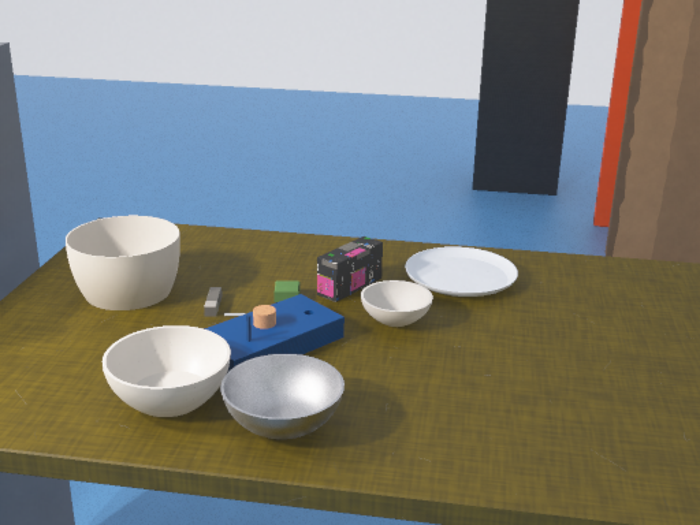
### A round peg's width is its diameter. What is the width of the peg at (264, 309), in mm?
28 millimeters.

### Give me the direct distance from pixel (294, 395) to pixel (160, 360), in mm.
167 millimeters.

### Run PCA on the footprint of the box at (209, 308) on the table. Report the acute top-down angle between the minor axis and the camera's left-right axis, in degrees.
1 deg.

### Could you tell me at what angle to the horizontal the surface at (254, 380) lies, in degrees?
60 deg.

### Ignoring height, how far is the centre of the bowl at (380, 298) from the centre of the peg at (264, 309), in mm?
178 millimeters.

